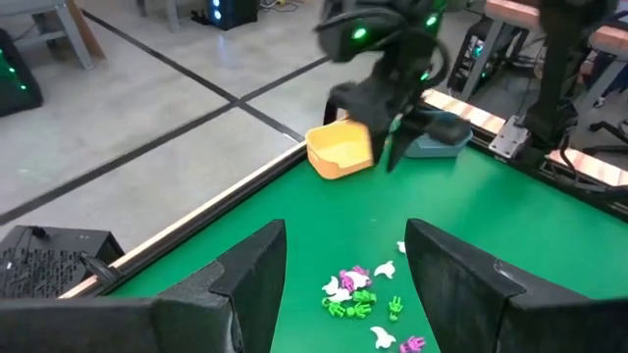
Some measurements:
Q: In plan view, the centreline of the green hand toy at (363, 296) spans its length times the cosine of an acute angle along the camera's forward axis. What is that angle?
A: 87°.
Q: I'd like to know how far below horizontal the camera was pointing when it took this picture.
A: 45°.
